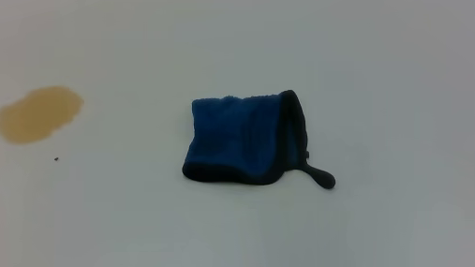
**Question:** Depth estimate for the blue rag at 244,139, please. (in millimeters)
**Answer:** 576 mm

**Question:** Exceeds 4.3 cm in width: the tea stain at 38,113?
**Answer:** yes

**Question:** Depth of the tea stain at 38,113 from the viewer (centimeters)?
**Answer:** 62.0 cm

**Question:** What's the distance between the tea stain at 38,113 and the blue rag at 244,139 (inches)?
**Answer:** 9.0 in

